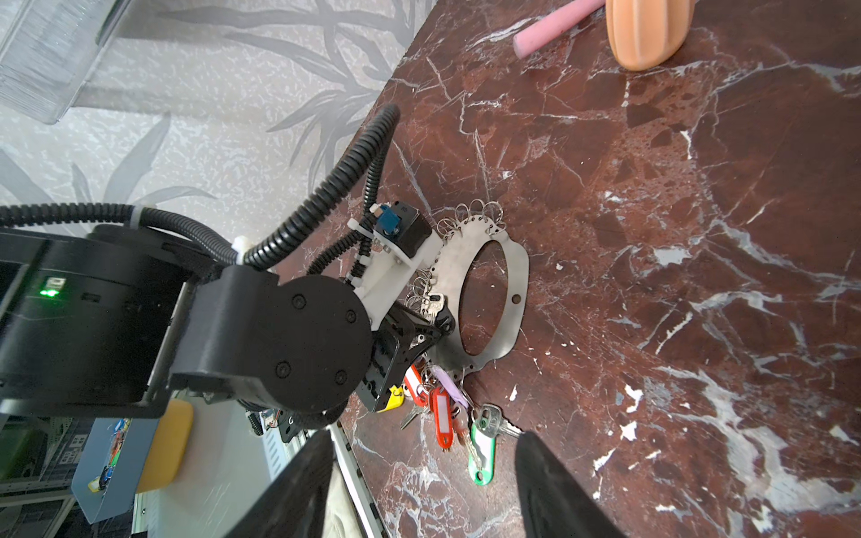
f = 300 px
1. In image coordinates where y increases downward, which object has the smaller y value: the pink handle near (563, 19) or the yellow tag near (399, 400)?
the pink handle
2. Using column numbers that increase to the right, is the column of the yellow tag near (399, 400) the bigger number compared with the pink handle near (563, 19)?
no
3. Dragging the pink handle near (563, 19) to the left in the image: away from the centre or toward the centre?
toward the centre
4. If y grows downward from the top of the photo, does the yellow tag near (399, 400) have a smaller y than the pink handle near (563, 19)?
no
